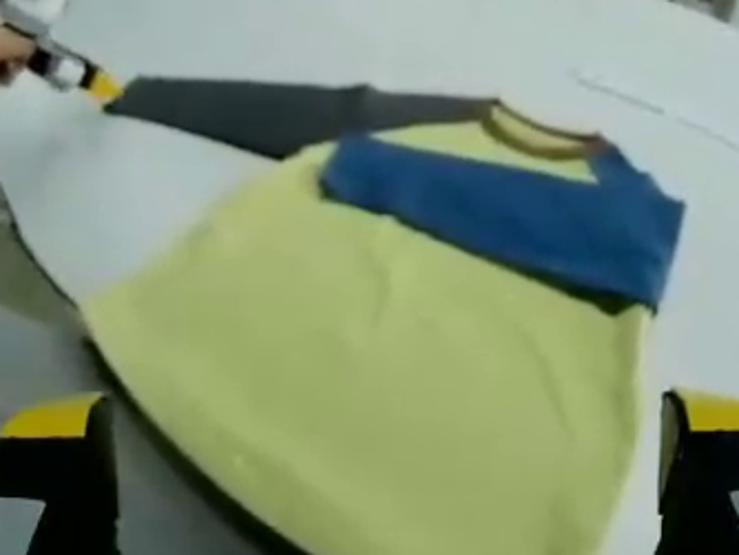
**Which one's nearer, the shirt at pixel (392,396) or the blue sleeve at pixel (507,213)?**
shirt

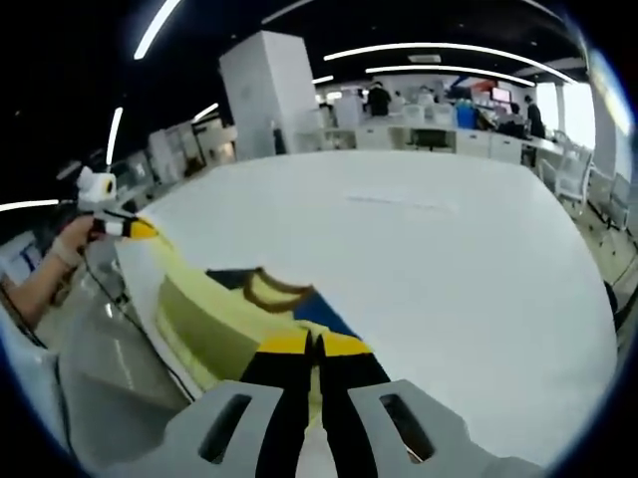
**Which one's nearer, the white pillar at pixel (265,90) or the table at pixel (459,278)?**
table

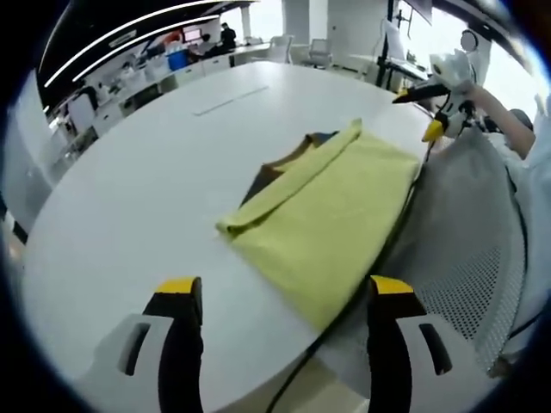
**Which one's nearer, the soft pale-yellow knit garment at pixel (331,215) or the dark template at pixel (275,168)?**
soft pale-yellow knit garment

